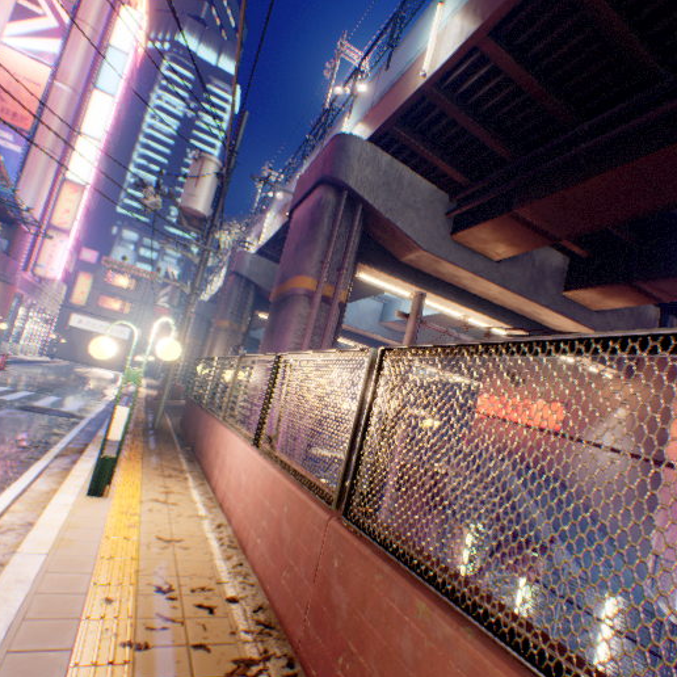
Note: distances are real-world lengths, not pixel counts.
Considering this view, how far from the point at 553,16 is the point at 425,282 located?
25.9ft

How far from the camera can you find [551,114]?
937cm

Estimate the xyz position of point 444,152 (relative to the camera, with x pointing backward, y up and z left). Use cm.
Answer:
(-1218, 526, -305)

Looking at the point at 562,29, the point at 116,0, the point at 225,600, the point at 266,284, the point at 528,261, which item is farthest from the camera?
the point at 116,0

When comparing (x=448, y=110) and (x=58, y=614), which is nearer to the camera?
(x=58, y=614)

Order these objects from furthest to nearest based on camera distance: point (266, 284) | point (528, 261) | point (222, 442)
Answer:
1. point (266, 284)
2. point (528, 261)
3. point (222, 442)

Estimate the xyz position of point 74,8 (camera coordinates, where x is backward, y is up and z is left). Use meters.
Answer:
(-29.36, 20.93, 16.72)

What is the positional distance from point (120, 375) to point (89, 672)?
147 feet

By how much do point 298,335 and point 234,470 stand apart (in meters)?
6.29

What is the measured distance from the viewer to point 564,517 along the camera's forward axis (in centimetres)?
1775

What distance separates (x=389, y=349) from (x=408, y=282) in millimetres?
11817

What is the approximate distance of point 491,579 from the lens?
13118 millimetres

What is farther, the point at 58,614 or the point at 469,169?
the point at 469,169

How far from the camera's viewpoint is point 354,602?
2390 millimetres

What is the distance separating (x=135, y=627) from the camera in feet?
9.41

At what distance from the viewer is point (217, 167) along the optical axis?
12427 mm

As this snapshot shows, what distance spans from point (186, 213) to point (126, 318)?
45.8 metres

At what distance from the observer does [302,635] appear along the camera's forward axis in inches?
112

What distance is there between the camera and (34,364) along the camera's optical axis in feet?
99.8

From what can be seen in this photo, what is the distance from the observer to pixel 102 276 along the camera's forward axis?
52.4m

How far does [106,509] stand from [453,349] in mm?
4756

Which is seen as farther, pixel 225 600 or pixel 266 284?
pixel 266 284

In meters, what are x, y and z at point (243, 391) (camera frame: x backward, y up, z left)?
(-7.48, -0.95, 1.66)
